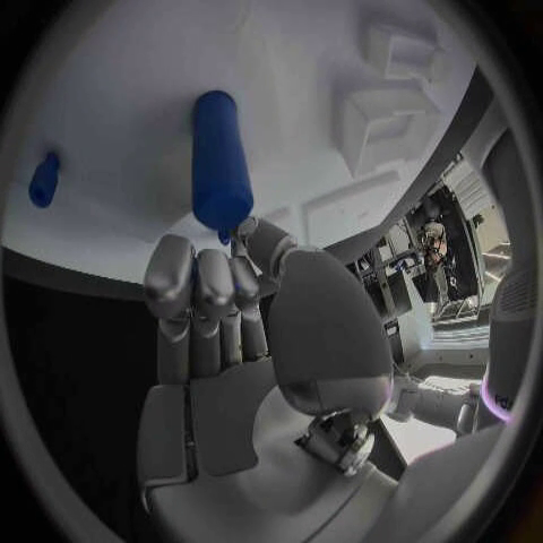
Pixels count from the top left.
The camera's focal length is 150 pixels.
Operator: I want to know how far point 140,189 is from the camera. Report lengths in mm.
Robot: 70
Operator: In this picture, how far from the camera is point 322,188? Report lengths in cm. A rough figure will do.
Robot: 13
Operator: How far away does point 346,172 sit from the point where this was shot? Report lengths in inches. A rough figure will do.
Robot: 5
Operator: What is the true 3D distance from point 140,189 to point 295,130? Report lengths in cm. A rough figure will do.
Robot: 10
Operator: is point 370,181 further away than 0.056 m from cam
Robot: Yes
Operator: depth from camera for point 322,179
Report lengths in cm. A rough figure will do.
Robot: 12
